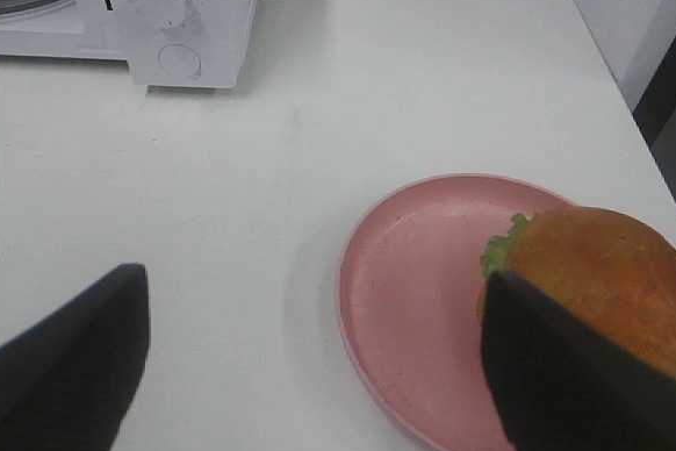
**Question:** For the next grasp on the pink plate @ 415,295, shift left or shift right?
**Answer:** right

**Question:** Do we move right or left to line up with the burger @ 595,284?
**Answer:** right

